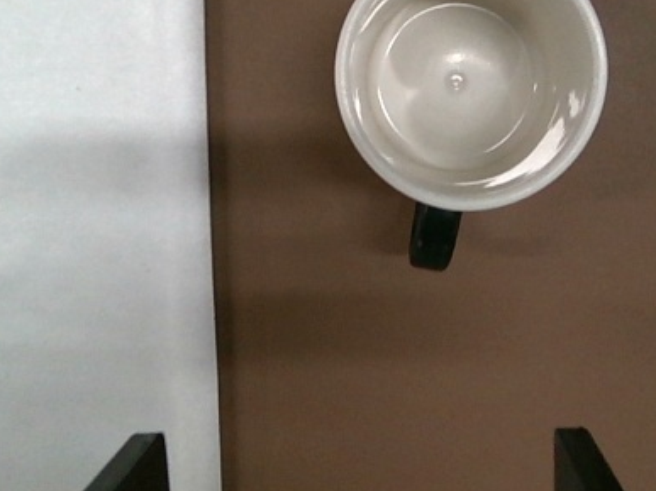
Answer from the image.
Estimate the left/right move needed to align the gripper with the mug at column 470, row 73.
I'd say 42 mm right.
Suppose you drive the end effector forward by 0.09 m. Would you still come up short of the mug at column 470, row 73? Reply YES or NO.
YES
